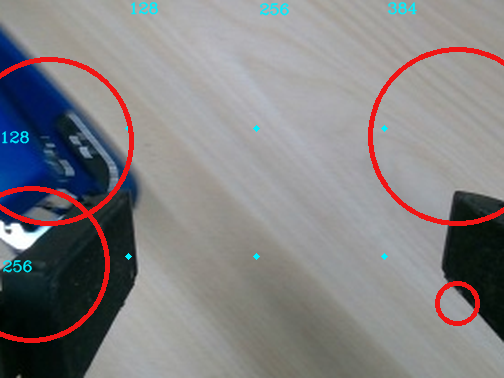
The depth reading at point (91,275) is 7 cm.
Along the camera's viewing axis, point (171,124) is 19 cm out.
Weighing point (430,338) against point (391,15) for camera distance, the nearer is point (430,338).
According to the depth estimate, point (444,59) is 20 cm from the camera.
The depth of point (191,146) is 19 cm.
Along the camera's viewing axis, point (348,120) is 19 cm out.
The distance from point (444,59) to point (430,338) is 14 cm.
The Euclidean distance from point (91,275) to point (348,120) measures 15 cm.
